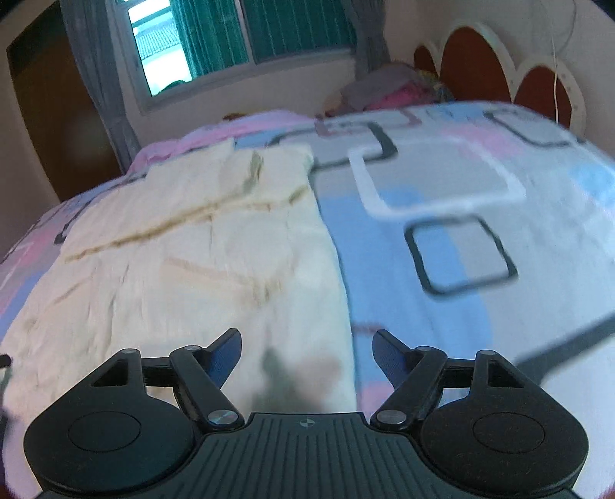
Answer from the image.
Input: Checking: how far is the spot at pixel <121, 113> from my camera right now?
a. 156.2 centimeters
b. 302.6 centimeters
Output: a
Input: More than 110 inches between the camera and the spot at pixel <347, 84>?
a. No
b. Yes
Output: a
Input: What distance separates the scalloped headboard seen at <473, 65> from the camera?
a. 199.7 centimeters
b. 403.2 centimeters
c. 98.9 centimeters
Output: c
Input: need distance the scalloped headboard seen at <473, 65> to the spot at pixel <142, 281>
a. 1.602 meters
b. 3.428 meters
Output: a
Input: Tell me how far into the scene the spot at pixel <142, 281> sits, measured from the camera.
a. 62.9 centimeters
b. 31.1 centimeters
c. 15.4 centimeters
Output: b
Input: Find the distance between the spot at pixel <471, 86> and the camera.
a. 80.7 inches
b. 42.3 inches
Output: b
